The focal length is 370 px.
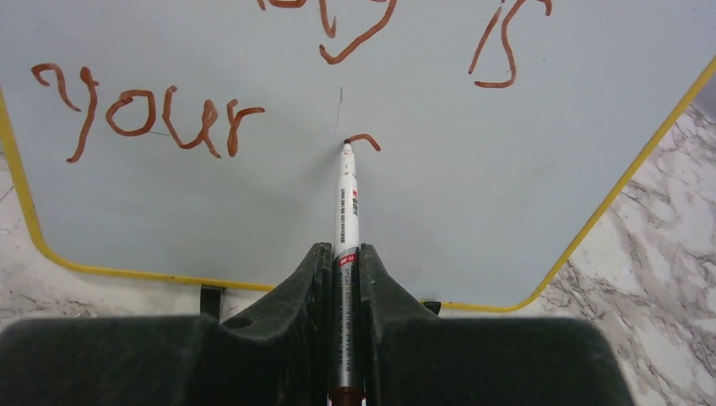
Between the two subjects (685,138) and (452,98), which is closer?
(452,98)

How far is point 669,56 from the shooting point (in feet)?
0.611

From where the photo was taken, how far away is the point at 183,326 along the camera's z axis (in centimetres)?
3.4

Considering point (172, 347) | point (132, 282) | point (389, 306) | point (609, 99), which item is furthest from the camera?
point (132, 282)

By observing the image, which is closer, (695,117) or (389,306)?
(389,306)

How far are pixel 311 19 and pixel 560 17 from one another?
115mm

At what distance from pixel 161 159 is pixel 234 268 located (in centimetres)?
8.5

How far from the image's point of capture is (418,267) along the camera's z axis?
10.17 inches

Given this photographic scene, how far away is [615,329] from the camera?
0.364 meters

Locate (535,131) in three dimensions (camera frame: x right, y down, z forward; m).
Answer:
(0.098, -0.042, 0.204)

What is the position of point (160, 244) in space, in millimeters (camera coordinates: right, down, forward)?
(-123, 23, 223)

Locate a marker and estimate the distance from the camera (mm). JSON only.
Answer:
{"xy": [346, 203], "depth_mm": 154}

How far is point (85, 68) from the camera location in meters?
0.162

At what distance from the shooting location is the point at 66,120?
0.174m

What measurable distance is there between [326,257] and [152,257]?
154mm

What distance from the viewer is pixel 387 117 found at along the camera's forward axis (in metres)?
0.190

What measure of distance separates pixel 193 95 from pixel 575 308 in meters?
0.376

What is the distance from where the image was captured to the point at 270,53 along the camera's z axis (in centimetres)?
16.6
